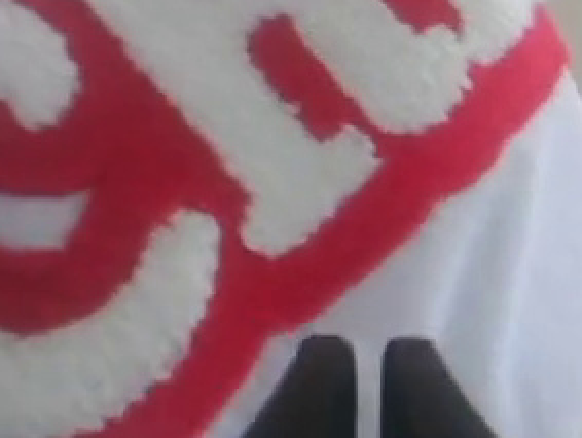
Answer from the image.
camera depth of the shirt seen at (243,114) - 182 mm
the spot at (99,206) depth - 179 mm
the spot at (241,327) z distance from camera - 185 mm
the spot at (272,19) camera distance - 180 mm
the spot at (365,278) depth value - 190 mm
